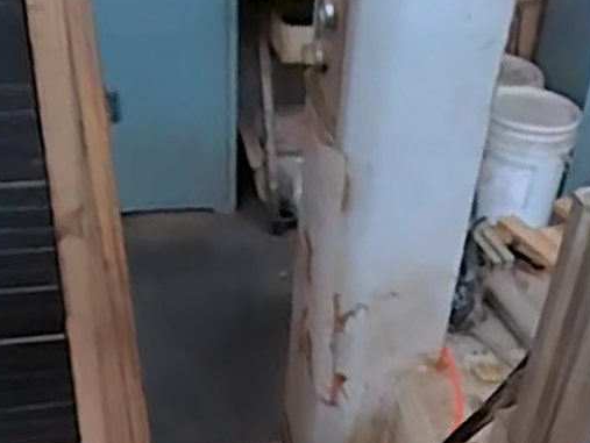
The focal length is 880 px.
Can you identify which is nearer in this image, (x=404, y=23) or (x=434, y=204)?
(x=404, y=23)

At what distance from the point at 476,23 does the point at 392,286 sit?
27.7cm

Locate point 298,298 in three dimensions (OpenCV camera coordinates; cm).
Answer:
(0.4, 9.2, 104.6)

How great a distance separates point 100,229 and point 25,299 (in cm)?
6.8

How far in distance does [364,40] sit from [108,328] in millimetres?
330

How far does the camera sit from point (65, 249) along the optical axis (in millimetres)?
564

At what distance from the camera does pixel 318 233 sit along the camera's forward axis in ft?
3.199

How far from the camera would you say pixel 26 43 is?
49.7 centimetres

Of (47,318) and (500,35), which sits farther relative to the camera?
(500,35)

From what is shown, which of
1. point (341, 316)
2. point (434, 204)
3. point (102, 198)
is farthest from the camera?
point (341, 316)

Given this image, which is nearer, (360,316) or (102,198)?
(102,198)

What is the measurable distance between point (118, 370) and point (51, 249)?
118mm

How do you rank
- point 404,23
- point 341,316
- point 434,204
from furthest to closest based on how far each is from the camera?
point 341,316 > point 434,204 > point 404,23

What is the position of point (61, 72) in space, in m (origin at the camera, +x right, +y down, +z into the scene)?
(-0.129, -0.081, 0.514)

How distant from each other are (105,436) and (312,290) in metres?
0.379

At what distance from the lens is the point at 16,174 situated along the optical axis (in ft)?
1.734

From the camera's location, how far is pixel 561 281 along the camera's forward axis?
1.027ft

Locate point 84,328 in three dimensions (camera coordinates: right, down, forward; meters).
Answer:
(-0.143, 0.074, 0.609)

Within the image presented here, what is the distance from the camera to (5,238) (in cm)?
54.8

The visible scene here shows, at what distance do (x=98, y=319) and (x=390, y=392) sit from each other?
17.57 inches

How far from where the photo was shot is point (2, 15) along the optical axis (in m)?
0.489

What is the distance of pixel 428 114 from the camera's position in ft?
2.603

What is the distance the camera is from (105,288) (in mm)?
596
